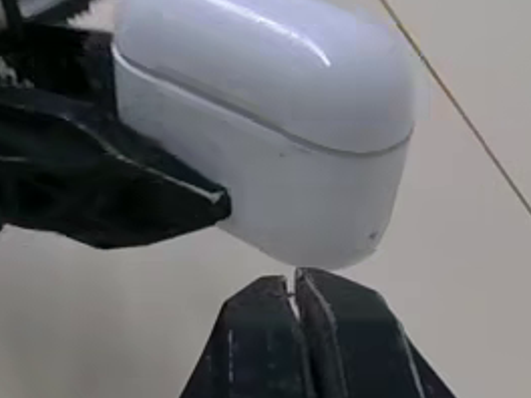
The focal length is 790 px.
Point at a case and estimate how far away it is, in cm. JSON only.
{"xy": [258, 109], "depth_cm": 11.1}
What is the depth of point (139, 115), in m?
0.129
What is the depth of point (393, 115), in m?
0.108
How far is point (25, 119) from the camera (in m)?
0.142
